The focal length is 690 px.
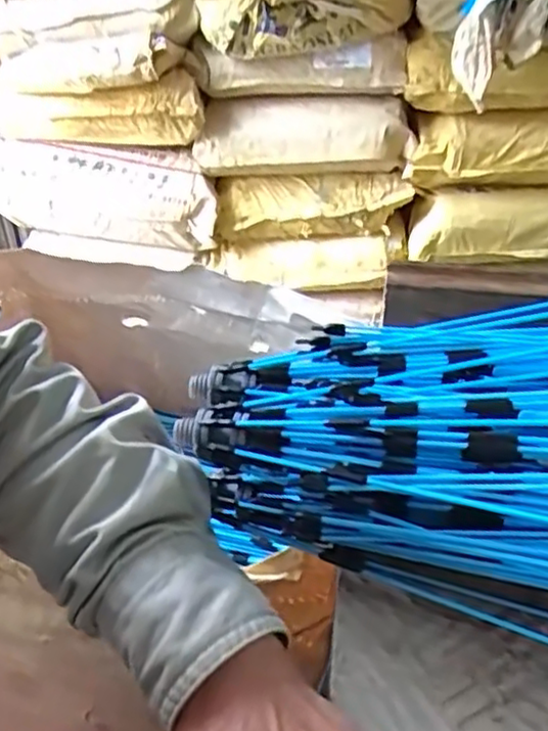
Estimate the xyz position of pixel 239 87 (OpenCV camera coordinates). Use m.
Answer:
(-0.060, -0.496, 1.217)

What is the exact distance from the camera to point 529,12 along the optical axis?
1.05 meters

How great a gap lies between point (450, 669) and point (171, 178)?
1.14 metres

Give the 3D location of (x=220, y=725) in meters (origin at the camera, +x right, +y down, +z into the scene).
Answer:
(-0.020, 0.135, 0.263)

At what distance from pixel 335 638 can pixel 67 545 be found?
0.421 feet

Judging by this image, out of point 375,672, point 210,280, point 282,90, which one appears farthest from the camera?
point 282,90

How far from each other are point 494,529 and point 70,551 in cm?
18.8

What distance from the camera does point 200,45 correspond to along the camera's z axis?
120.3 cm

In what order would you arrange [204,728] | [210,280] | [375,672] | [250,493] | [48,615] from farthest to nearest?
1. [210,280]
2. [48,615]
3. [250,493]
4. [375,672]
5. [204,728]

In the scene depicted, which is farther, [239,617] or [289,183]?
[289,183]

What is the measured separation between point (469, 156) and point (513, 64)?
15.9 cm

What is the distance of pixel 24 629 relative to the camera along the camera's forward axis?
1.896 ft

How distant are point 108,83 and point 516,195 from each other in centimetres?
75.5

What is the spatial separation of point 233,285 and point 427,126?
75.3 centimetres

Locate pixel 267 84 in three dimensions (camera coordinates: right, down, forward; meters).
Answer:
(-0.011, -0.493, 1.197)

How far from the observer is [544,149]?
119.0 cm

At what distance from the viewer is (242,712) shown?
10.45 inches

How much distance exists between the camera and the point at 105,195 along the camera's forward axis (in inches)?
51.91

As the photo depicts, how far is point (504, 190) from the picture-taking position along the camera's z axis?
4.174 feet

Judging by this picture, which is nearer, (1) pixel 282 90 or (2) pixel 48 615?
(2) pixel 48 615

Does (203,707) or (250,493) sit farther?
(250,493)

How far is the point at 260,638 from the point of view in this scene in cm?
28.8

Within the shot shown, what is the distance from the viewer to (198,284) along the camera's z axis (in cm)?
68.5
